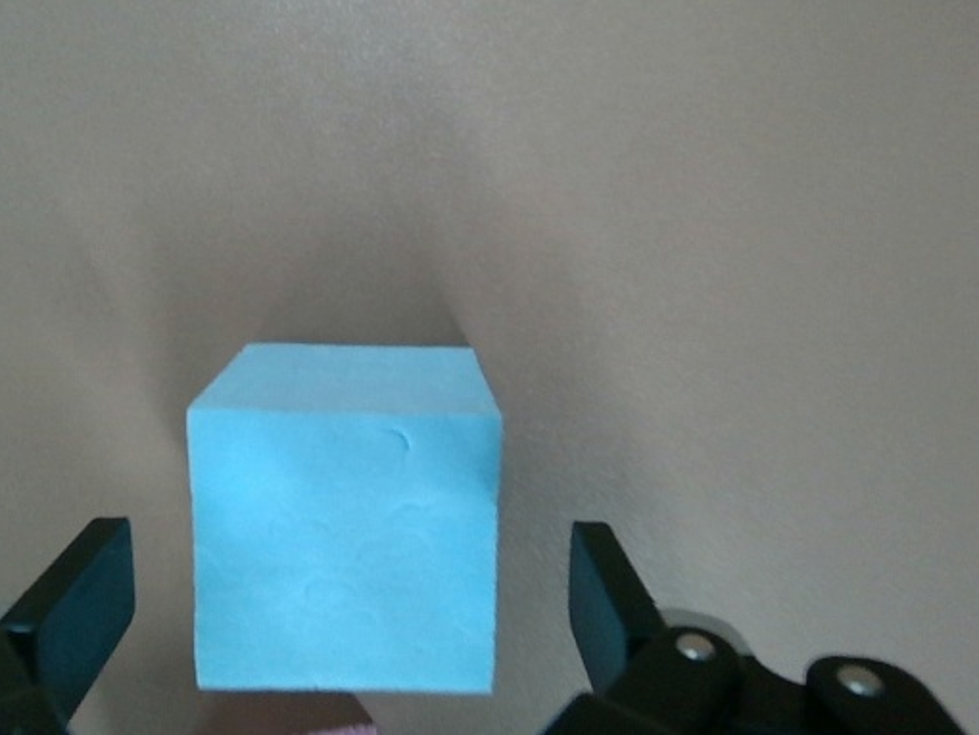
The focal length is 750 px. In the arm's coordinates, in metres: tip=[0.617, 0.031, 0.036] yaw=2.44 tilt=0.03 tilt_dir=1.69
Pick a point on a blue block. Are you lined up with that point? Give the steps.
Blue block: pixel (346, 457)
Where the gripper would land: (350, 563)
Error right in the image ≈ 0.000 m
Error up in the image ≈ 0.029 m
Image right, in the arm's axes = (cos(yaw), sin(yaw)) = (cos(2.44), sin(2.44)) = (-0.764, 0.645)
Image up, in the arm's axes = (-sin(yaw), cos(yaw)) = (-0.645, -0.764)
Move = error right × image right + error up × image up = 0.000 × (-0.764, 0.645) + 0.029 × (-0.645, -0.764) = (-0.019, -0.022) m
New position = tip + move = (0.617, 0.031) + (-0.019, -0.022) = (0.598, 0.009) m
Length of the move = √((-0.019)² + (-0.022)²) = 0.029 m
Lined up (within 0.02 m)? 0.029 ≥ 0.02, so no
